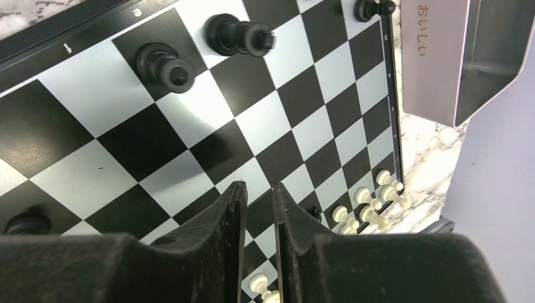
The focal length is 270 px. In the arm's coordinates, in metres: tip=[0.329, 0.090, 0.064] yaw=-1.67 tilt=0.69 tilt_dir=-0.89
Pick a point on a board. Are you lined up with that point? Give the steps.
Board: pixel (125, 153)
Spot straight below the gripper: (235, 165)
Offset right in the picture ≈ -0.060 m
Offset up in the picture ≈ 0.023 m
Picture right, in the arm's axes = (cos(yaw), sin(yaw)) = (cos(-1.67), sin(-1.67)) = (-0.099, -0.995)
Picture up, in the arm's axes = (-sin(yaw), cos(yaw)) = (0.995, -0.099)
Move = offset right × picture right + offset up × picture up = -0.060 × (-0.099, -0.995) + 0.023 × (0.995, -0.099) = (0.029, 0.057) m
Goal = tip + move = (0.329, 0.090) + (0.029, 0.057) = (0.358, 0.147) m
Length of the move = √(0.029² + 0.057²) = 0.064 m
Lined up (within 0.02 m)? 0.064 ≥ 0.02, so no
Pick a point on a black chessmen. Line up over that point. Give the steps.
Black chessmen: pixel (235, 36)
Spot straight below the gripper: (235, 165)
Offset right in the picture ≈ -0.010 m
Offset up in the picture ≈ 0.076 m
Picture right, in the arm's axes = (cos(yaw), sin(yaw)) = (cos(-1.67), sin(-1.67)) = (-0.099, -0.995)
Picture up, in the arm's axes = (-sin(yaw), cos(yaw)) = (0.995, -0.099)
Move = offset right × picture right + offset up × picture up = -0.010 × (-0.099, -0.995) + 0.076 × (0.995, -0.099) = (0.077, 0.002) m
Goal = tip + move = (0.329, 0.090) + (0.077, 0.002) = (0.406, 0.092) m
Length of the move = √(0.077² + 0.002²) = 0.077 m
Lined up to begin with (within 0.02 m)? 0.077 ≥ 0.02, so no
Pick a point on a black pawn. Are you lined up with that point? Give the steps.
Black pawn: pixel (164, 69)
Spot straight below the gripper: (235, 165)
Offset right in the picture ≈ -0.042 m
Offset up in the picture ≈ 0.066 m
Picture right, in the arm's axes = (cos(yaw), sin(yaw)) = (cos(-1.67), sin(-1.67)) = (-0.099, -0.995)
Picture up, in the arm's axes = (-sin(yaw), cos(yaw)) = (0.995, -0.099)
Move = offset right × picture right + offset up × picture up = -0.042 × (-0.099, -0.995) + 0.066 × (0.995, -0.099) = (0.070, 0.035) m
Goal = tip + move = (0.329, 0.090) + (0.070, 0.035) = (0.399, 0.125) m
Length of the move = √(0.070² + 0.035²) = 0.078 m
Lined up (within 0.02 m)? 0.078 ≥ 0.02, so no
